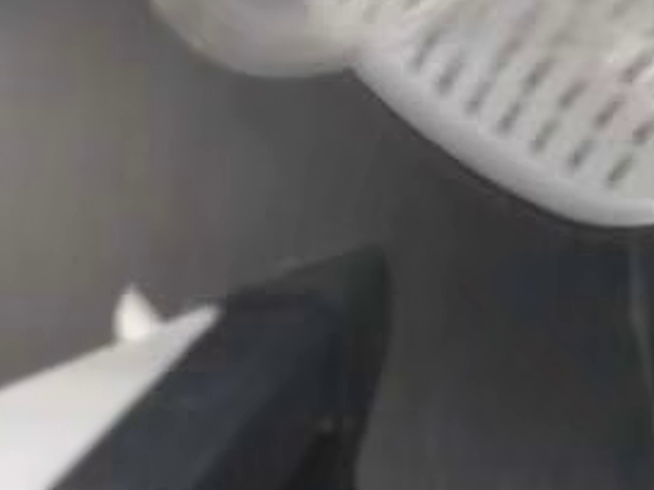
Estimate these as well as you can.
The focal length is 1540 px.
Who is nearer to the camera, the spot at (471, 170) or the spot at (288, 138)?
The spot at (471, 170).

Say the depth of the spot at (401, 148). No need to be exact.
13 inches.

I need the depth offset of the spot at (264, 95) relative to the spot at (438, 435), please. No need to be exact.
2 inches.

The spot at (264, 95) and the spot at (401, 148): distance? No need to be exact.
2 inches.

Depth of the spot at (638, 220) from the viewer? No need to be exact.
10 inches.

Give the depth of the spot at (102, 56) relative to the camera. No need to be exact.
16 inches.

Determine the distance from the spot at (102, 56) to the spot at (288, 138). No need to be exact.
3 inches.

